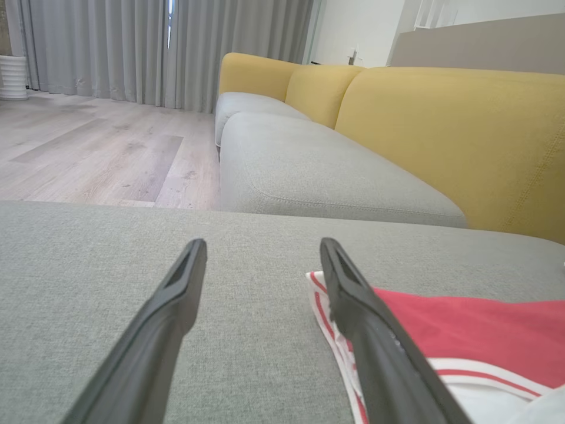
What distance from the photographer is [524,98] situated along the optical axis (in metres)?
0.684

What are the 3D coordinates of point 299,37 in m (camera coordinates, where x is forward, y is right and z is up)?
(3.309, 0.184, 1.968)

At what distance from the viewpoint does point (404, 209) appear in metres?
0.645

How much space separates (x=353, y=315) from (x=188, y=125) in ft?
9.012

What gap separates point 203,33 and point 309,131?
270.0cm

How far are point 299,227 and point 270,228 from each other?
4.2cm

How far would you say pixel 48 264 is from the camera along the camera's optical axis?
0.721 feet

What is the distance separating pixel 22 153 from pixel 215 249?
1.651m

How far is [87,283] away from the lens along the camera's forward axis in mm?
208

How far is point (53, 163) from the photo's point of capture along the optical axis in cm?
128.9

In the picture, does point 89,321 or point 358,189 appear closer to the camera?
point 89,321

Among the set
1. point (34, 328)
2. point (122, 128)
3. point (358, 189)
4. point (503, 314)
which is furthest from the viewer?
point (122, 128)

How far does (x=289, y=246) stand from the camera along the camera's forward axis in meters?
0.315

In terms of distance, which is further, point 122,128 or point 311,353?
point 122,128

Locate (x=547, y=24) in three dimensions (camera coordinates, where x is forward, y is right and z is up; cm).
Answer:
(91.5, 82.0, 58.2)

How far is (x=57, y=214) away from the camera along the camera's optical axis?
30.4cm

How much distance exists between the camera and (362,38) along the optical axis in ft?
6.792

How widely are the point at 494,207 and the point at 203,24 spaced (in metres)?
3.338

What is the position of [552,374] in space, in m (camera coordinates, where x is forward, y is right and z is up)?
(0.203, 0.194, -0.117)

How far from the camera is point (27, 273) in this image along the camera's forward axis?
20.6 cm

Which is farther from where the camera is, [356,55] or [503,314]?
[356,55]

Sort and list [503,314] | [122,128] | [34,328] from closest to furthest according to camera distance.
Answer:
[34,328] → [503,314] → [122,128]

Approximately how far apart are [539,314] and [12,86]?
11.164 ft
